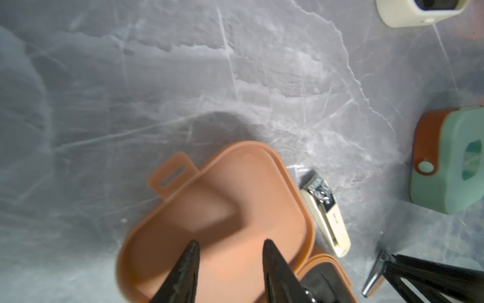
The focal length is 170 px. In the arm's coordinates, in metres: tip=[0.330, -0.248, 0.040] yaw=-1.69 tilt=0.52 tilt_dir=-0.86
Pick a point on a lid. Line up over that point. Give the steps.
Lid: pixel (236, 199)
Where the gripper would land: (223, 229)
Error right in the image ≈ 0.009 m
Error up in the image ≈ 0.018 m
Image right, in the arm's axes = (cos(yaw), sin(yaw)) = (cos(-1.69), sin(-1.69)) = (-0.119, -0.993)
Image up, in the arm's axes = (-sin(yaw), cos(yaw)) = (0.993, -0.119)
Move = error right × image right + error up × image up = 0.009 × (-0.119, -0.993) + 0.018 × (0.993, -0.119) = (0.017, -0.011) m
Goal = tip + move = (0.330, -0.248) + (0.017, -0.011) = (0.347, -0.259) m
Length of the move = √(0.017² + (-0.011)²) = 0.02025 m
Already lined up (within 0.02 m)? 0.02025 ≥ 0.02, so no
